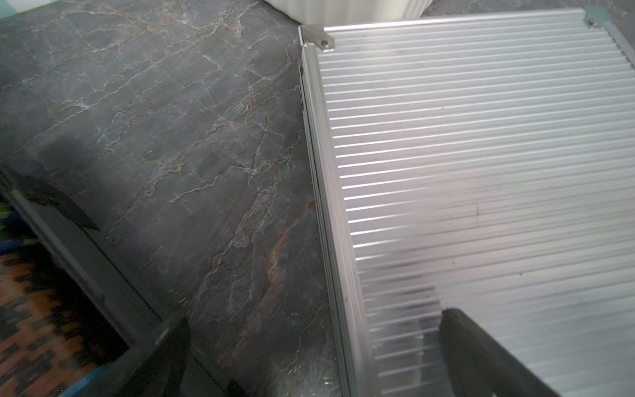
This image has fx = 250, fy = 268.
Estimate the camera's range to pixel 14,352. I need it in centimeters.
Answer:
9.6 centimeters.
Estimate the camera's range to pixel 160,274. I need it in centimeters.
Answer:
15.9 centimeters.
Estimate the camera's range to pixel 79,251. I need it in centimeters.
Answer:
12.1 centimeters.
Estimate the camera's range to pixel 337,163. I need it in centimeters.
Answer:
12.4 centimeters.
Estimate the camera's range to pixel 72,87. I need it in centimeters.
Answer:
19.4 centimeters.
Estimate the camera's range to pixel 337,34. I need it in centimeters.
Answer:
14.8 centimeters.
